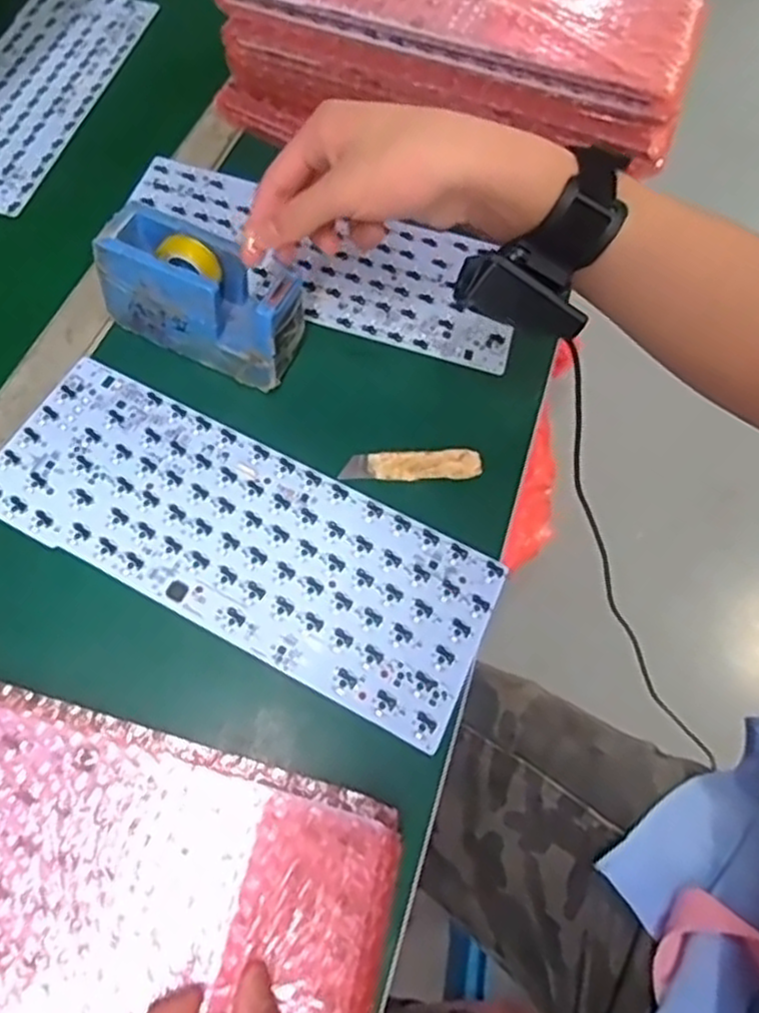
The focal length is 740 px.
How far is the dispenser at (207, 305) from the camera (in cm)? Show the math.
Edge pixels: (93, 244), (300, 344)
Actual size ≈ 15.3 cm
Size in pixels = √((300 - 93)² + (344 - 244)²) = 230 px
Depth = focal length · actual size / size in pixels = 740 · 15.3 / 230 = 49.2 cm
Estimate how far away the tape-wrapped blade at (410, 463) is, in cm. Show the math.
Edge pixels: (342, 468), (482, 464)
Actual size ≈ 9.1 cm
Size in pixels = √((482 - 342)² + (468 - 464)²) = 140 px
Depth = focal length · actual size / size in pixels = 740 · 9.1 / 140 = 48.1 cm
